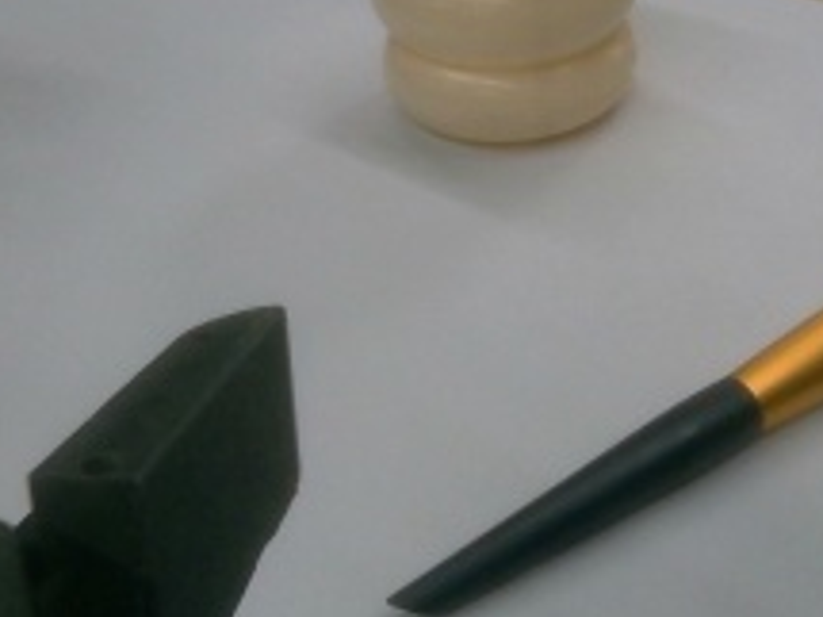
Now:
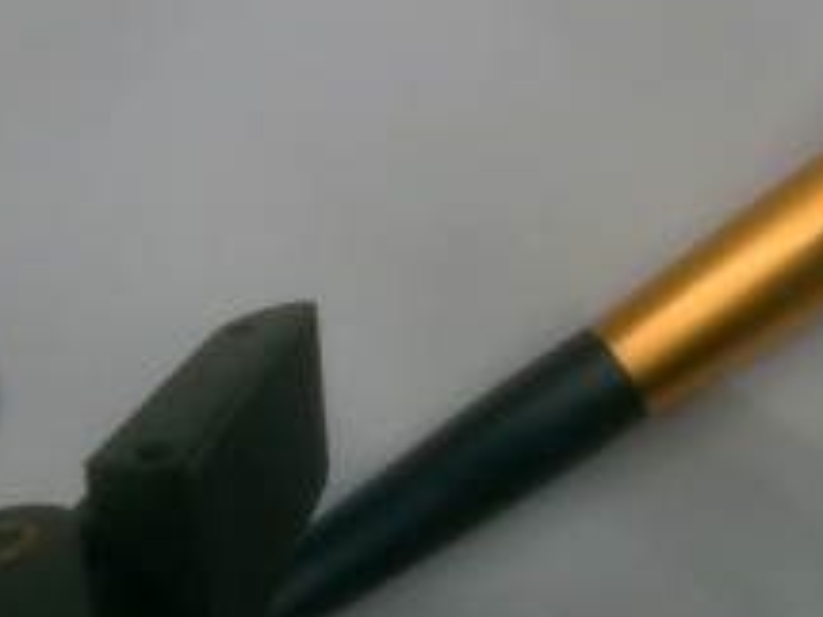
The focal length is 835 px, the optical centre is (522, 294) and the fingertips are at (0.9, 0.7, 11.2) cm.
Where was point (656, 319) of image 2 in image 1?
[767, 370]
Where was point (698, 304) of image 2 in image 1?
[789, 363]
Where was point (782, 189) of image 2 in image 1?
out of view
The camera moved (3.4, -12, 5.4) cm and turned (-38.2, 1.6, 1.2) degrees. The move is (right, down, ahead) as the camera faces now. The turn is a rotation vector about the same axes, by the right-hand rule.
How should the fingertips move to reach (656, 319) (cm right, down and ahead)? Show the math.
Same point in image 1: (767, 370)
Lens distortion: small
Corrected for the turn = (767, 370) rotated by (38.2, -1.6, -1.2) degrees = (780, -253)
Shift in y = -253 - 319 = -572 px
Pixels from centre = -253 - 294 = -547 px
Depth = (focal length × move down - pixels from centre × move ahead) / shift = (835 × (-12) - (-547) × 5.4) / (-572) = (-10020 - (-2953.8)) / (-572) = -7066.2 / (-572) = 12.4 cm
Right of the camera = (x - centre x) × depth / focal length = (656 - 522) × 12.4 / 835 = 2.0 cm
Down from the camera = (y - centre y) × depth / focal length = (319 - 294) × 12.4 / 835 = 0.4 cm
Offset = (right, down, depth) - fingertips = (2.0, 0.4, 12.4) - (0.9, 0.7, 11.2) = (1.1, -0.3, 1.2) cm
If I closed now, would that point be between the fingertips? maybe
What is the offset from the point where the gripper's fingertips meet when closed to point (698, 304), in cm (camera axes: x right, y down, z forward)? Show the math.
Same point in image 1: (789, 363)
Lens distortion: small
Corrected for the turn = (789, 363) rotated by (38.2, -1.6, -1.2) degrees = (807, -263)
Shift in y = -263 - 304 = -567 px
Pixels from centre = -263 - 294 = -557 px
Depth = (focal length × move down - pixels from centre × move ahead) / shift = (835 × (-12) - (-557) × 5.4) / (-567) = (-10020 - (-3007.8)) / (-567) = -7012.2 / (-567) = 12.4 cm
Right of the camera = (x - centre x) × depth / focal length = (698 - 522) × 12.4 / 835 = 2.6 cm
Down from the camera = (y - centre y) × depth / focal length = (304 - 294) × 12.4 / 835 = 0.1 cm
Offset = (right, down, depth) - fingertips = (2.6, 0.1, 12.4) - (0.9, 0.7, 11.2) = (1.7, -0.6, 1.2) cm
If I closed now, would that point be between the fingertips? maybe
